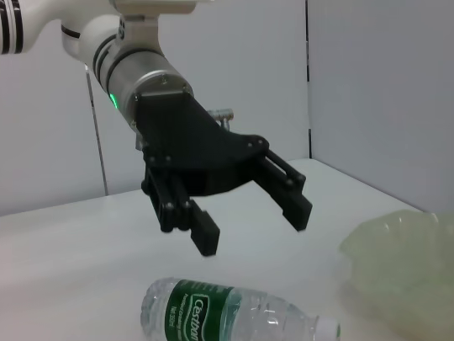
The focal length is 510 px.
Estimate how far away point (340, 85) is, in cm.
89.1
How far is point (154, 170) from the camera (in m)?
0.331
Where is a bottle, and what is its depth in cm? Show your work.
Location: (226, 321)
Opposite edges: (141, 308), (339, 338)
Span in the image = sqrt((339 - 141)^2 + (338 - 308)^2) = 200 px
Actual span ≈ 17.9 cm
Depth = focal length * actual span / span in the image = 510 * 17.9 / 200 = 45.6 cm
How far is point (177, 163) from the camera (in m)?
0.332
